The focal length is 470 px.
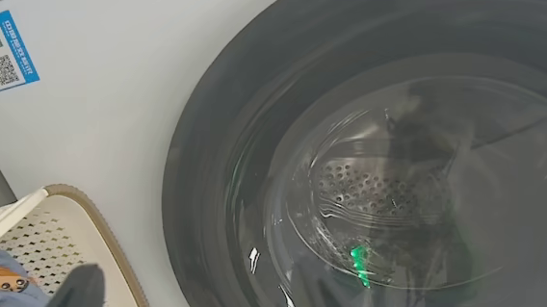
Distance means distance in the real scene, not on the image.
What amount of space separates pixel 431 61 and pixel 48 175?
37.6cm

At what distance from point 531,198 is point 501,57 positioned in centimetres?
15.6

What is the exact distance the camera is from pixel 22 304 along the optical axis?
1.410 ft

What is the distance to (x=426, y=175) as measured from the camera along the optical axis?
18.81 inches

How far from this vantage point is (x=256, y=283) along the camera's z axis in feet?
1.506

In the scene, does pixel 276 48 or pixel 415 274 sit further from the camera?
pixel 415 274

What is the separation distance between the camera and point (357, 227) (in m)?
0.515

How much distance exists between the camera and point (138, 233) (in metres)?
0.491

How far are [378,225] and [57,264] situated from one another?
1.159 ft

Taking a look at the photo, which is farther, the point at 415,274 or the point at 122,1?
the point at 415,274

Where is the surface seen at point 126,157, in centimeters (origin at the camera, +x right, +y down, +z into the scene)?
(-14.3, 0.5, 44.8)

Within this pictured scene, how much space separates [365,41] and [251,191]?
0.158 meters

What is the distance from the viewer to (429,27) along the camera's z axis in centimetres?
35.1

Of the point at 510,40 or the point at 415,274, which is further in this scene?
the point at 415,274

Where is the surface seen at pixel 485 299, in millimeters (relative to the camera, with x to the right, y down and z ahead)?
(213, 151, 502)

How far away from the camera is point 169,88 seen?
1.344ft

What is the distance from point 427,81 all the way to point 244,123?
147 mm

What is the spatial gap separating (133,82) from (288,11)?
0.500ft

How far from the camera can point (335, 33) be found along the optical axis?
347 mm

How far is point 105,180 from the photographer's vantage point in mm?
465

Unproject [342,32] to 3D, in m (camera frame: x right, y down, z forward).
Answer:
(0.046, -0.083, 0.348)
